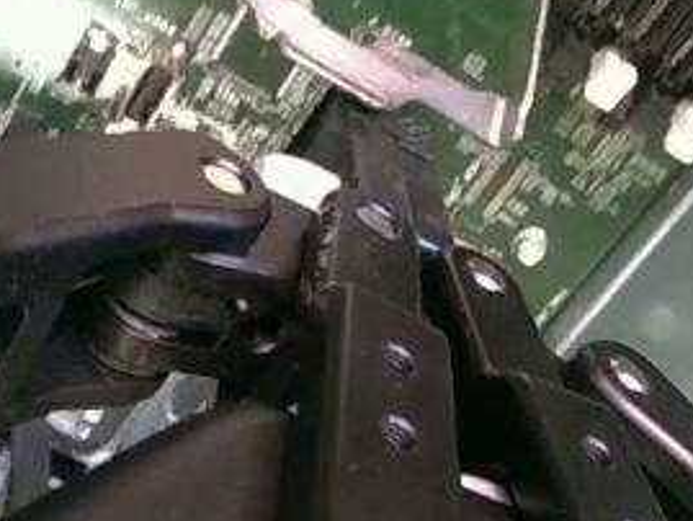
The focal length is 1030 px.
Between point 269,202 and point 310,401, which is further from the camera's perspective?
point 269,202

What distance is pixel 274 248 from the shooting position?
0.125 m

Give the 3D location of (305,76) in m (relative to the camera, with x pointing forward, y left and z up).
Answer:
(0.206, 0.008, 0.038)

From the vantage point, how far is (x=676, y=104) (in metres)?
0.203

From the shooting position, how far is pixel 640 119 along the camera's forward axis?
19.8 centimetres

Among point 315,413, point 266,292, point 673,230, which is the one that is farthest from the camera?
point 673,230

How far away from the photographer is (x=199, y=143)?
122 mm

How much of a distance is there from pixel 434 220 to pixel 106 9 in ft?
0.286

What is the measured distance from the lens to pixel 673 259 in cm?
21.6

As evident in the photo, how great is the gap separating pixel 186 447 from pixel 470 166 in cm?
14.6

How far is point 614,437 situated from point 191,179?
2.06 inches

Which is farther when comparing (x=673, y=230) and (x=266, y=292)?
(x=673, y=230)

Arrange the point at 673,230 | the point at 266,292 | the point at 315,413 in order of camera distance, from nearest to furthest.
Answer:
the point at 315,413 → the point at 266,292 → the point at 673,230

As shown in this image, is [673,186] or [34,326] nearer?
[34,326]

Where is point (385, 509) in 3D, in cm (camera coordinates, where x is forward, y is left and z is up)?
(7.7, -0.3, -1.8)

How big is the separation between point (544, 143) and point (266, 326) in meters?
0.115

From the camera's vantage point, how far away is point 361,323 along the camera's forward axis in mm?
100

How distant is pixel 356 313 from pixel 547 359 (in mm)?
34

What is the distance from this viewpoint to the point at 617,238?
231 millimetres

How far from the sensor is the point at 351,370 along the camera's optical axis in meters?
0.092

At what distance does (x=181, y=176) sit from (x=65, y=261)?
0.020 m

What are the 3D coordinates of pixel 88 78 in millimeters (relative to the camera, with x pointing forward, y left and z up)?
(201, 52, 36)

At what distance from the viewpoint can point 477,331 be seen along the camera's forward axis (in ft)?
0.409
